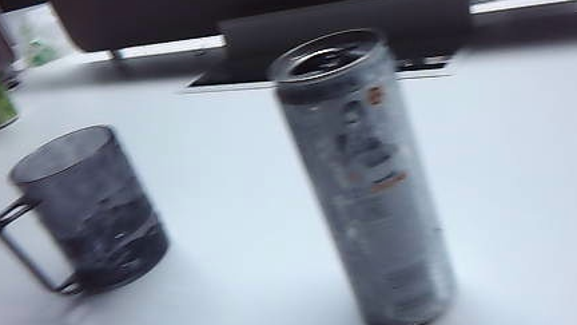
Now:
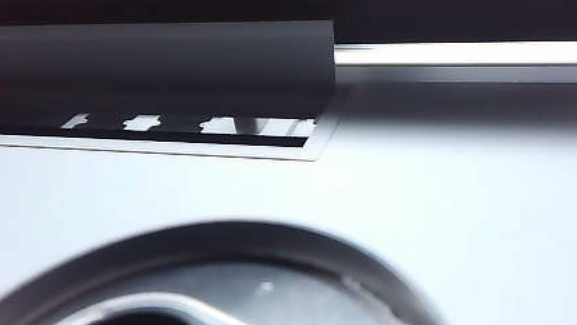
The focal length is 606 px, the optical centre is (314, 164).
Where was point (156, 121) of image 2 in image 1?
hidden
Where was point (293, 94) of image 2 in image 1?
[442, 37]
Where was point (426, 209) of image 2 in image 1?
[515, 94]
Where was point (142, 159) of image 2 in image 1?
hidden
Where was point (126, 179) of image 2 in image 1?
hidden
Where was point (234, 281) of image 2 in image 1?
hidden
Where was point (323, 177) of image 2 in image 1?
[453, 84]
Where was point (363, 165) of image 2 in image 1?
[481, 75]
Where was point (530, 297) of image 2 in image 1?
[563, 131]
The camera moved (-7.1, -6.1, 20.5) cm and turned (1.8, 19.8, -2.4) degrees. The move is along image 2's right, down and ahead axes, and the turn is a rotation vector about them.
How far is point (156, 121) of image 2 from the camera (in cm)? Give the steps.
Same point in image 1: hidden, so can't triangulate
Depth: about 44.6 cm
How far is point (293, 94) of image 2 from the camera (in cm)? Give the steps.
Same point in image 1: (442, 37)
Lens distortion: small
Corrected for the turn = (442, 37) rotated by (-1.8, -19.8, 2.4) degrees = (235, 59)
Parallax in x = 235 - 293 = -58 px
Pixels from centre = 235 - 314 = -79 px
Depth = (focal length * move right - pixels from centre * move ahead) / parallax = (606 * (-7.1) - (-79) * 20.5) / (-58) = (-4302.6 - (-1619.5)) / (-58) = -2683.1 / (-58) = 46.3 cm
